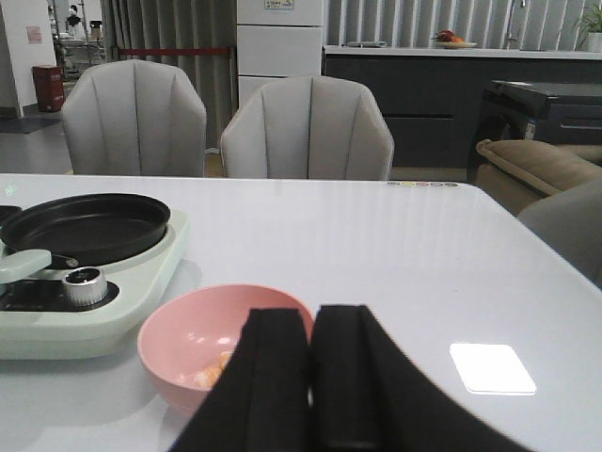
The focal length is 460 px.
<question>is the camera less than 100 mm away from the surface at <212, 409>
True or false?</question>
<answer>true</answer>
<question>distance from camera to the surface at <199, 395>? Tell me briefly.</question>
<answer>Looks like 291 mm.</answer>
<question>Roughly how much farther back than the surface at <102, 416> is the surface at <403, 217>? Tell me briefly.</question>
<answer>Just about 393 mm.</answer>
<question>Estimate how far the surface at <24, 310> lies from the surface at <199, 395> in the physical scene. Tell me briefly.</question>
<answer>My estimate is 174 mm.</answer>
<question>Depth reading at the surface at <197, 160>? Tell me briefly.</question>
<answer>Maybe 1711 mm.</answer>
